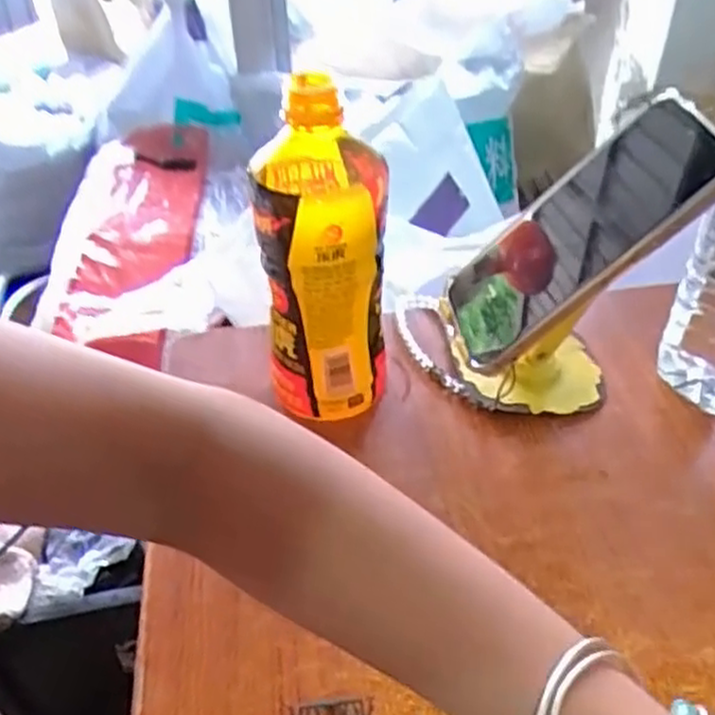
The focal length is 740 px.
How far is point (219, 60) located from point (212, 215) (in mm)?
263

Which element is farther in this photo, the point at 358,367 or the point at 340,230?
the point at 358,367

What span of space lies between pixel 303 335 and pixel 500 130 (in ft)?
2.290

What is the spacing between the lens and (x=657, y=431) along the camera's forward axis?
1.426 ft

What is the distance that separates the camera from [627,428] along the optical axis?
0.435 meters

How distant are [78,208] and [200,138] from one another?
0.252m

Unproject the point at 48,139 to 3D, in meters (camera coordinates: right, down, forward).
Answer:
(-0.498, -0.352, 1.198)

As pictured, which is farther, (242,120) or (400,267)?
(242,120)

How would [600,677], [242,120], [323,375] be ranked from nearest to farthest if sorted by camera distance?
[600,677] < [323,375] < [242,120]

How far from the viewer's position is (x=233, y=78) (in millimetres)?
1088

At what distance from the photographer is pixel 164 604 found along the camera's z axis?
0.353 meters

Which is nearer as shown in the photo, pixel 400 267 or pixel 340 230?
pixel 340 230

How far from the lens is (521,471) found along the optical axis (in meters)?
0.408

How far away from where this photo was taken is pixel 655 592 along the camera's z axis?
346mm

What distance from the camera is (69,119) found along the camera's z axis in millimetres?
1233

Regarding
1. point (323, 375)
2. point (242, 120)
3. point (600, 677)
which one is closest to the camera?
point (600, 677)

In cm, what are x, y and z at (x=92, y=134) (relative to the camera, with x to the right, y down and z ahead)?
(-42.0, -35.3, 117.7)

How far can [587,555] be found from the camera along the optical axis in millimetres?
361

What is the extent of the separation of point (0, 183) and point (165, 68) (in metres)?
0.325

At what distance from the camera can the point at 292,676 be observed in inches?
12.94

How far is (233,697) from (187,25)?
3.271 feet

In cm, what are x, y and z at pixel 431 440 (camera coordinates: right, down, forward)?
(4.3, 4.8, 43.0)

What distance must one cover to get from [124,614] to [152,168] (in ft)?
2.072
